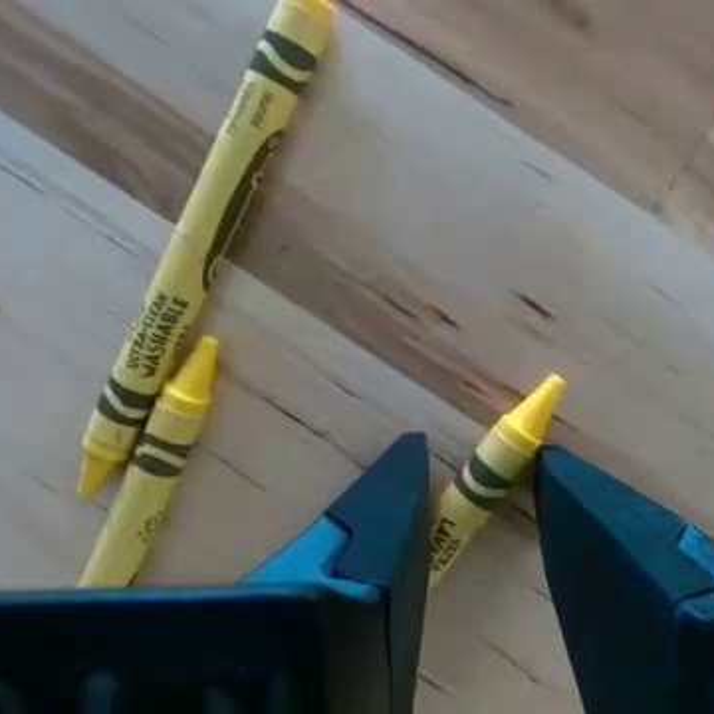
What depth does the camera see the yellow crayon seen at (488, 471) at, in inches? about 4.2 in
